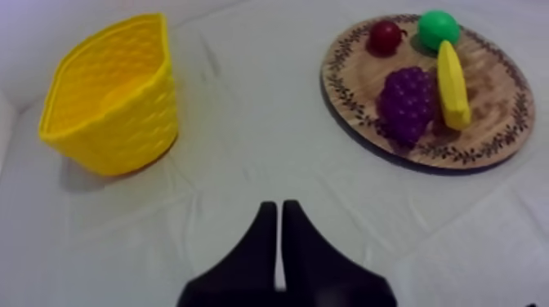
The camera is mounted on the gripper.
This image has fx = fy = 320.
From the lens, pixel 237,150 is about 39.7 cm away.
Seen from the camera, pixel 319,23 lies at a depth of 54.0 cm.
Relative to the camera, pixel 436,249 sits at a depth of 27.6 cm.
